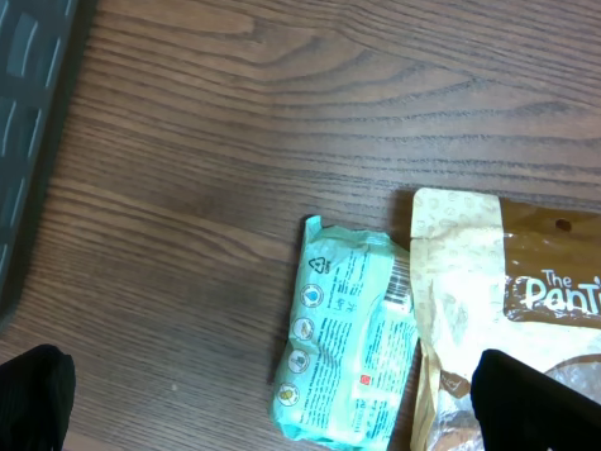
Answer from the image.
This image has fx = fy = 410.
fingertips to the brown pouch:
16.9 cm.
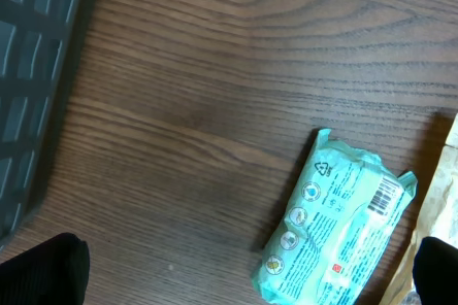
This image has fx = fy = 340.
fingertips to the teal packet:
15.0 cm.
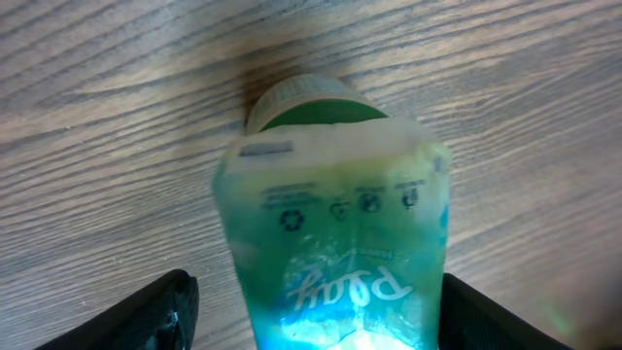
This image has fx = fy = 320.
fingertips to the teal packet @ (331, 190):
4.4 cm.
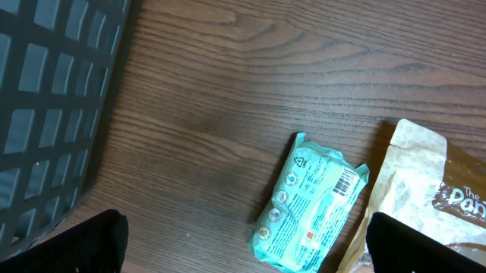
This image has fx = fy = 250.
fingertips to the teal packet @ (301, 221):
14.9 cm.
